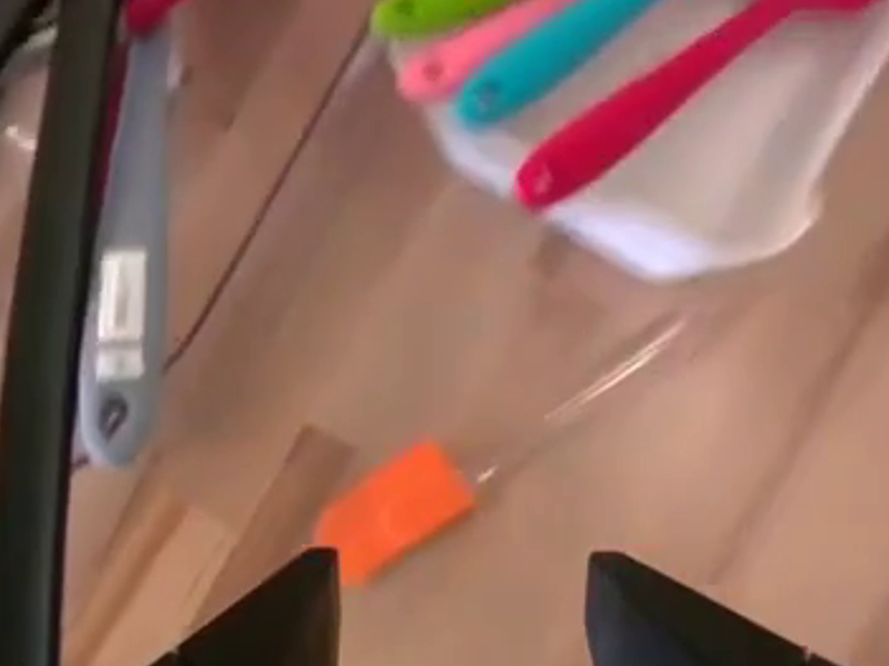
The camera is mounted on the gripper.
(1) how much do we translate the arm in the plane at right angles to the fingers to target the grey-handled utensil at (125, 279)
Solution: 83 millimetres to the left, then 20 millimetres up
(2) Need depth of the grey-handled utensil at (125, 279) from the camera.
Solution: 225 millimetres
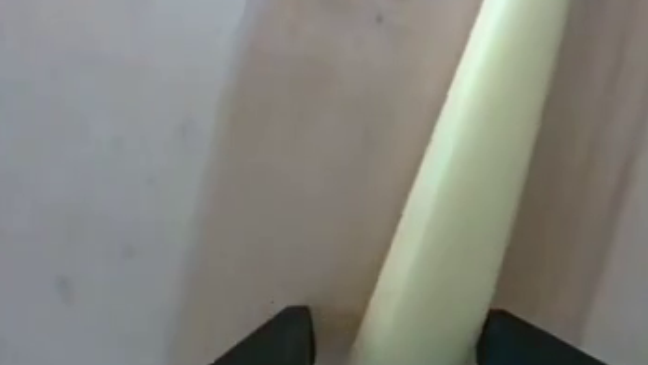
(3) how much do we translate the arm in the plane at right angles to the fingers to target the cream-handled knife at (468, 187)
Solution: 11 millimetres to the right, then 28 millimetres up
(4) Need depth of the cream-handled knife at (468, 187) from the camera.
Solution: 98 millimetres
